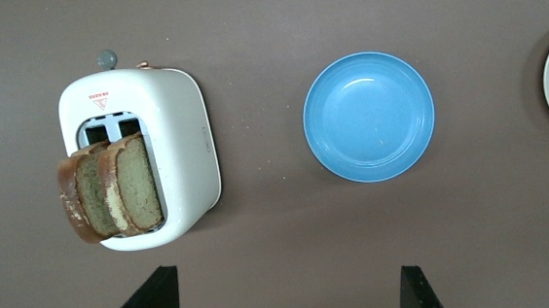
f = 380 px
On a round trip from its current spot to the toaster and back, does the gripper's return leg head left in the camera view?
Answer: No.
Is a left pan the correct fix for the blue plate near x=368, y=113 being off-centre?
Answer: No.
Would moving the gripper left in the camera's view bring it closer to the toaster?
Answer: Yes.
